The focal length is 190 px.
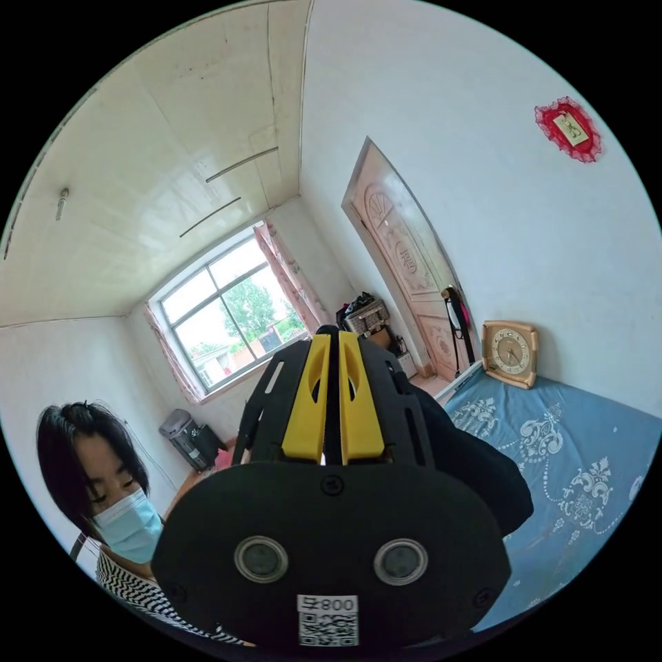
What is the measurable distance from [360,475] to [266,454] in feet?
0.104

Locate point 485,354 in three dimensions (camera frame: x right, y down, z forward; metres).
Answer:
(1.554, 0.174, 1.594)

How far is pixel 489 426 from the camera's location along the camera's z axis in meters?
1.142

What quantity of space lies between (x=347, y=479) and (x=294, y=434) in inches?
0.99

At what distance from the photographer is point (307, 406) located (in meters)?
0.073

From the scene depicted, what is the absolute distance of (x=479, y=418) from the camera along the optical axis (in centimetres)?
128.3

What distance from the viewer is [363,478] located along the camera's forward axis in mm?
46

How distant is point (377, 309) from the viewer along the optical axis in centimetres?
331.4

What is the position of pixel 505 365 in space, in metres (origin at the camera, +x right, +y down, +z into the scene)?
(1.617, 0.270, 1.369)

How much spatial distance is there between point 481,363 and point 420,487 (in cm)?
227.4

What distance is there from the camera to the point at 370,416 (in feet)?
0.227

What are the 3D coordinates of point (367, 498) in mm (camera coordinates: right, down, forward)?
(9, 44, 41)

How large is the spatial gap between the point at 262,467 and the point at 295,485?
0.011 m

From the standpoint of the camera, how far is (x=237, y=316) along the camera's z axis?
12.435 feet

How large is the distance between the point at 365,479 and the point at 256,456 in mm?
37

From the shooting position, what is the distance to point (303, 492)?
4.3cm

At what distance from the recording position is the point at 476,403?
56.76 inches

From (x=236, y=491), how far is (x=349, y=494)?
32 mm
